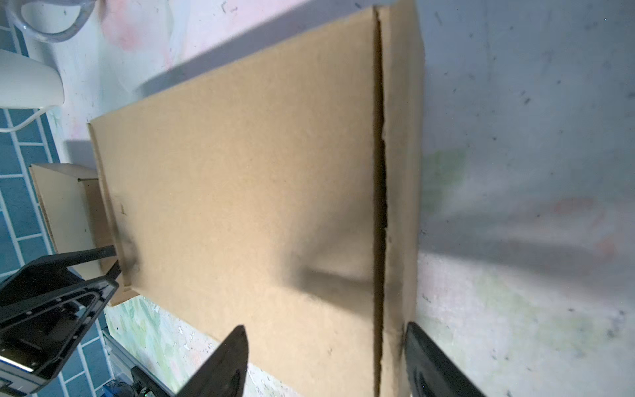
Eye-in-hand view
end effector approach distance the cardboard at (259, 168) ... 39 millimetres
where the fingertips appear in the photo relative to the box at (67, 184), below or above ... Below
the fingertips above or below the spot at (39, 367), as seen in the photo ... Above
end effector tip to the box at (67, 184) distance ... 381 millimetres
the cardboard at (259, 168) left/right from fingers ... 28 millimetres left
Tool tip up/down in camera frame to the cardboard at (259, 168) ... Up
